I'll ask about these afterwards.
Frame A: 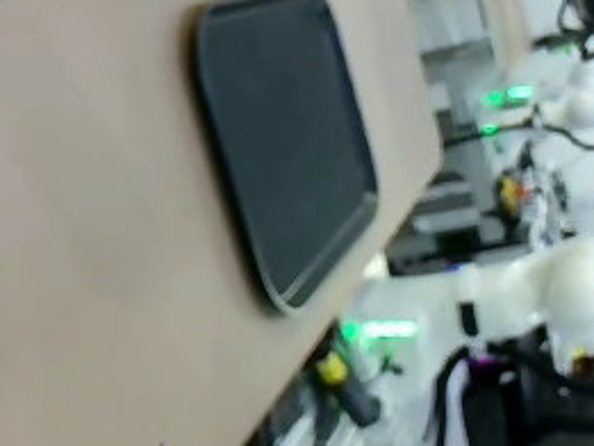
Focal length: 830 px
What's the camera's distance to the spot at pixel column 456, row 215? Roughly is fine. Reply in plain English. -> Its depth is about 107 in.
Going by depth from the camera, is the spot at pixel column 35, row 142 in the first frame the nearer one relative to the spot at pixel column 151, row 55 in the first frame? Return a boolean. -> True
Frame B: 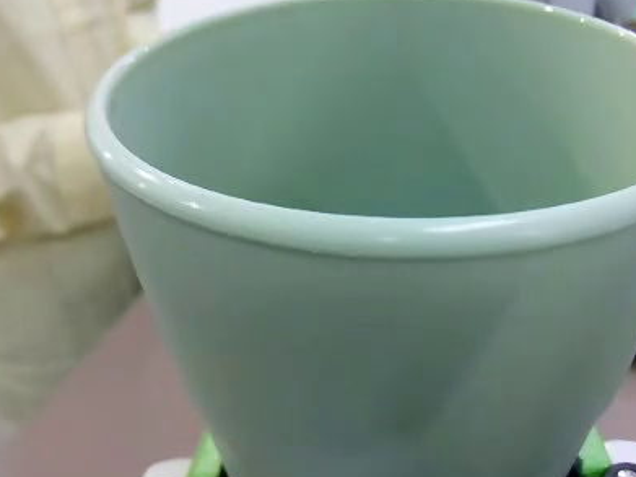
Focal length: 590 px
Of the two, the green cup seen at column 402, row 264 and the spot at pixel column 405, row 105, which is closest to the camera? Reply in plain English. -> I'd say the green cup seen at column 402, row 264.
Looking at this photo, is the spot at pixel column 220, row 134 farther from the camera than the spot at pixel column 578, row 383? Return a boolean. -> True
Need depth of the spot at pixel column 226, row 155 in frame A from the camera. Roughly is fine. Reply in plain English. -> It's roughly 24 in from the lens.
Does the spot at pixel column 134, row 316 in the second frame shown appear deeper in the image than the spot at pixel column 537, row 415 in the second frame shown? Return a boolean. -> True
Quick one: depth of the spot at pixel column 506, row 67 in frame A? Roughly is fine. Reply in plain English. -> 98 in or so.
